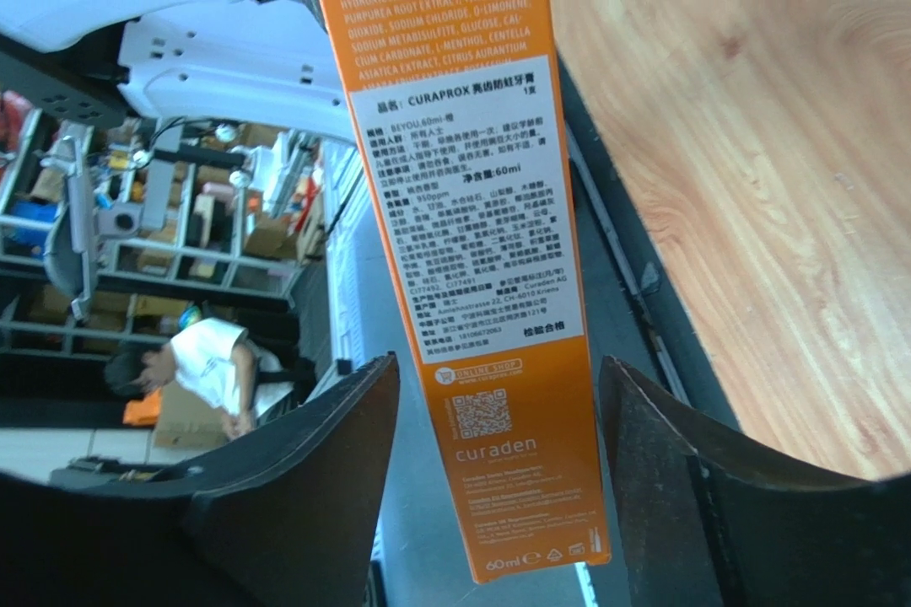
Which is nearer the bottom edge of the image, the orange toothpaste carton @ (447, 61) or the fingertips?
the fingertips
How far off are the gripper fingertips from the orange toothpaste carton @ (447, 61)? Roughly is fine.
approx 3 in
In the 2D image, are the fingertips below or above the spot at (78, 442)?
above
